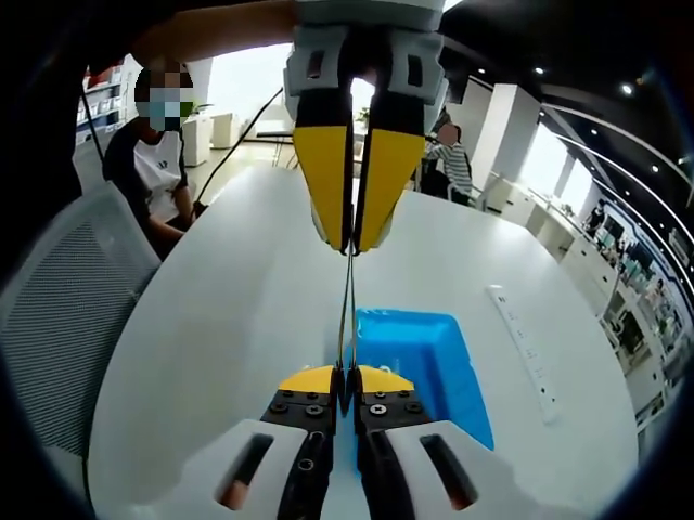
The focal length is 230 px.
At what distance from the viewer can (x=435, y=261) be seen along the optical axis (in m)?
0.420

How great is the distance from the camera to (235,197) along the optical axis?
1.498ft

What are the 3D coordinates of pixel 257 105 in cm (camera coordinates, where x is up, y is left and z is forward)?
(285.4, 163.5, 313.7)

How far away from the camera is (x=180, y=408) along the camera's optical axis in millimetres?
138

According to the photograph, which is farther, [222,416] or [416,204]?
[416,204]

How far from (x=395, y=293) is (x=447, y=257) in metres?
0.186

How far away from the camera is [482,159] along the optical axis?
3.295m

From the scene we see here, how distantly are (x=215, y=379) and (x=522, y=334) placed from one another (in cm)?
45.9

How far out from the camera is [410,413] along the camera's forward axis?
6.5 centimetres

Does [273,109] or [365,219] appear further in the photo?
[273,109]

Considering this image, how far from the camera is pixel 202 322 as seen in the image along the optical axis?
0.719ft

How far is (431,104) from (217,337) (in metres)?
0.269

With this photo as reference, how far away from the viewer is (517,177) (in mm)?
3239

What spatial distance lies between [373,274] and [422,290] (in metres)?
0.082

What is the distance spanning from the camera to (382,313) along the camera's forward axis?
8.85 inches

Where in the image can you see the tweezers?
[347, 310]

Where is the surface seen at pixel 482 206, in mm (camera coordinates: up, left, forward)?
(496, -1132, 1666)
